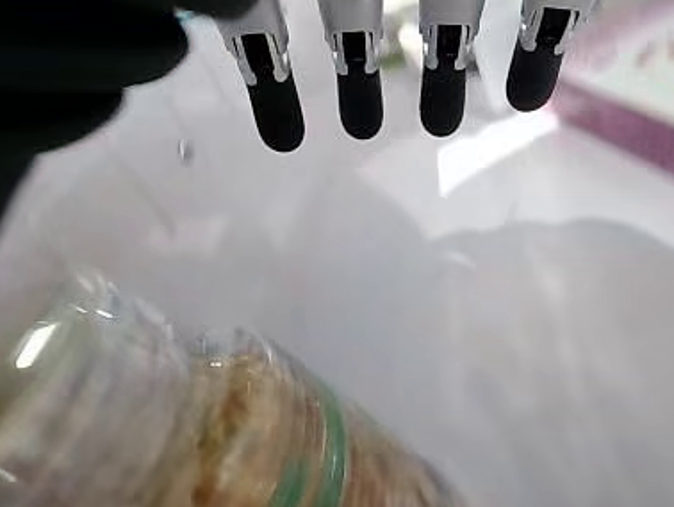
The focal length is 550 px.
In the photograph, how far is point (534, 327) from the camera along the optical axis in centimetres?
16.5

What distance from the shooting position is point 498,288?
0.184 metres

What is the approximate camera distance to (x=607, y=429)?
13.0 cm

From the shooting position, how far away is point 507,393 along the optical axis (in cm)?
15.1

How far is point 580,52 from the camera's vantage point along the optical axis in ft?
0.801

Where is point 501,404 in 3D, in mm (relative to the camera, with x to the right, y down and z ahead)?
(46, 43, 149)

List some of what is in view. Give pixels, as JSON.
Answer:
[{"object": "clear medicine bottle", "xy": [189, 477]}]

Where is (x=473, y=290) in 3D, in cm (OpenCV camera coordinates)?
(4.8, 1.3, 18.9)

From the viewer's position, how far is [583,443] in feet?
0.427

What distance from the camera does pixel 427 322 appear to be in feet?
0.613

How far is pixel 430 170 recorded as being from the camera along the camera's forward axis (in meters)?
0.261
